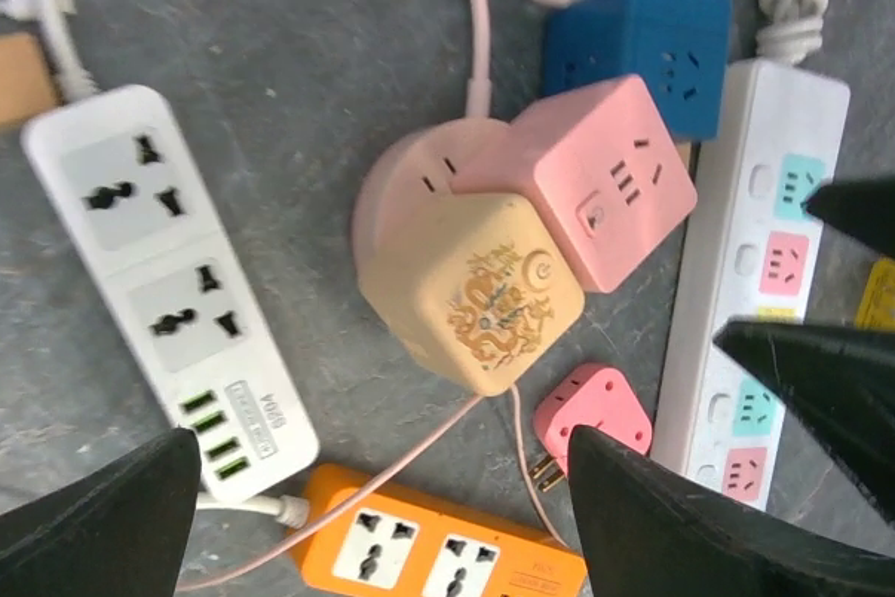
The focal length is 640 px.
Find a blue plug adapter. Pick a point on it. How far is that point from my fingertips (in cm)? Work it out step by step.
Where the fingertips would meet: pixel (380, 438), depth ≈ 14.9 cm
Blue plug adapter: pixel (612, 37), depth ≈ 26.5 cm
Ahead = object depth - fingertip depth = 26.5 - 14.9 = 11.6 cm
Right of the fingertips ≈ 9.5 cm
Down from the fingertips ≈ -15.2 cm
Total distance = sqrt(ahead^2 + right^2 + down^2) = sqrt(11.6^2 + 9.5^2 + (-15.2)^2) = 21.4 cm
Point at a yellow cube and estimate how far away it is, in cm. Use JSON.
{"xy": [472, 290], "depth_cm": 21.9}
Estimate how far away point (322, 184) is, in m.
0.280
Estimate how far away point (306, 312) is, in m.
0.289
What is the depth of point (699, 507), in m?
0.095
